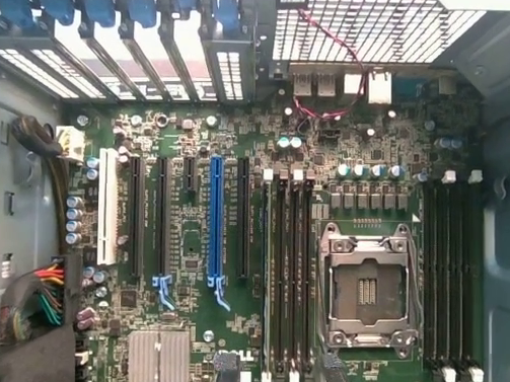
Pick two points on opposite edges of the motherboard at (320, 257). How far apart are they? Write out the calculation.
Actual size ≈ 30.5 cm
Edges: (85, 274), (480, 246)
Size in the image = √((480 - 85)² + (274 - 246)²) = 396 px
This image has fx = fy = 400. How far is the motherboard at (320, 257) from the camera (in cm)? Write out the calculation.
Distance = focal length · actual size / size in the image = 400 · 30.5 / 396 = 30.8 cm
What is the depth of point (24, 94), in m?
0.26
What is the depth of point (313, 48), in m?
0.26
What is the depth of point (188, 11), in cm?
20.0
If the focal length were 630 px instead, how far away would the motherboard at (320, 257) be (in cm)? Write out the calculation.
Distance = focal length · actual size / size in the image = 630 · 30.5 / 396 = 48.5 cm
